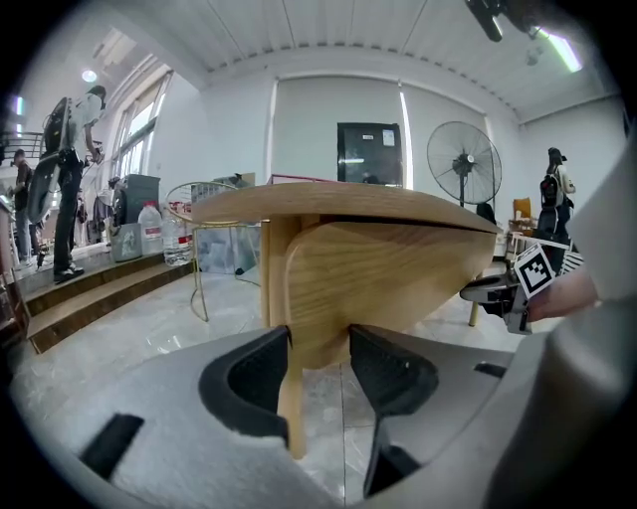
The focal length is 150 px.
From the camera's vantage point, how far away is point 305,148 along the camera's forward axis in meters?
1.61

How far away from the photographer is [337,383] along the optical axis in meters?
0.35

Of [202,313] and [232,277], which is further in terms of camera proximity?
[232,277]

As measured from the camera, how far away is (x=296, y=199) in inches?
2.63

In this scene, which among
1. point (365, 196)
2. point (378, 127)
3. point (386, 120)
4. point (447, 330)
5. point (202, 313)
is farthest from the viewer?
point (386, 120)

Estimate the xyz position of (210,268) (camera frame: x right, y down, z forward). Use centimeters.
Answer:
(-99.9, 14.6, 121.7)

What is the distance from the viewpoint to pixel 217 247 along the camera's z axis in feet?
3.83

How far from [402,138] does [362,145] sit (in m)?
1.43

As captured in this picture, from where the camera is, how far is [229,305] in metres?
0.74

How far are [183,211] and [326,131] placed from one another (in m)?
1.82

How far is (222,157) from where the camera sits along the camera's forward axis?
1508mm

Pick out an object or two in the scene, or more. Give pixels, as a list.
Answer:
- fan (464, 163)

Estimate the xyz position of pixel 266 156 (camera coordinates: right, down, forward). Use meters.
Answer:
(-0.615, -1.159, 1.552)

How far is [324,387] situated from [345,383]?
0.06m

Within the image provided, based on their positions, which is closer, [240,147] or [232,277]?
[232,277]

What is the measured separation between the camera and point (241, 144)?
57.86 inches

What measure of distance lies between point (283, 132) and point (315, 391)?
92.16 inches

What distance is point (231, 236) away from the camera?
1.13m
